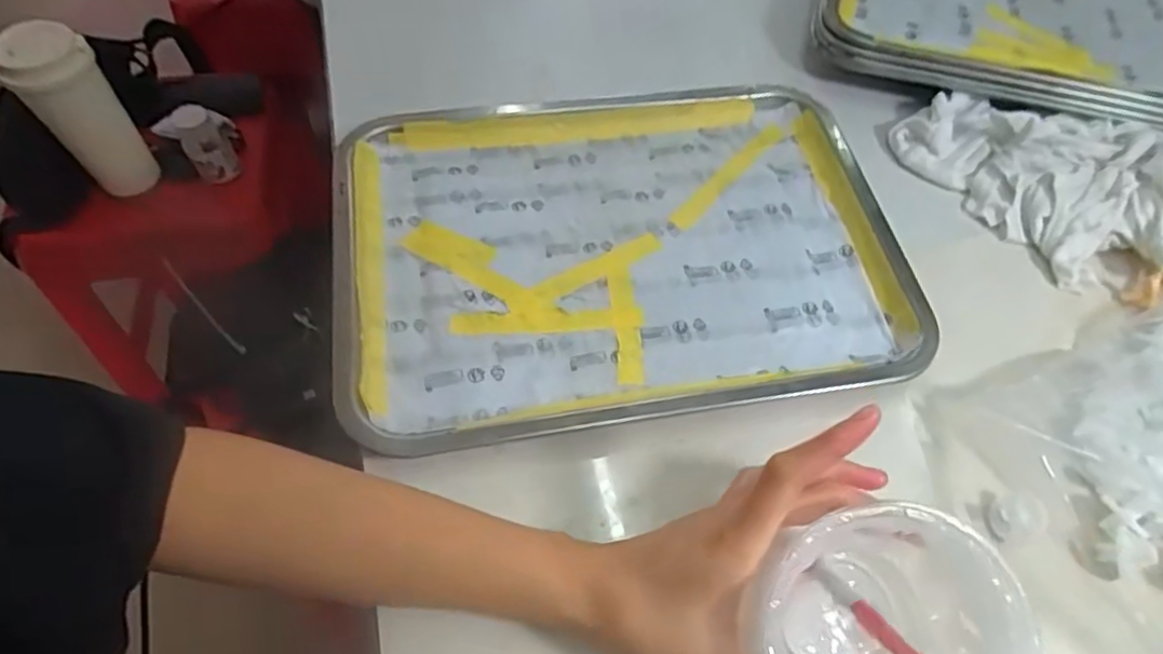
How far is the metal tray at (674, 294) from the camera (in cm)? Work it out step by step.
Opposite edges: (333, 385), (925, 294)
Real size ~ 39.4 cm
Size in the image = sqrt((925 - 333)**2 + (385 - 294)**2) = 599 px
Focal length ~ 680 px
Distance = focal length * real size / size in the image = 680 * 39.4 / 599 = 44.7 cm
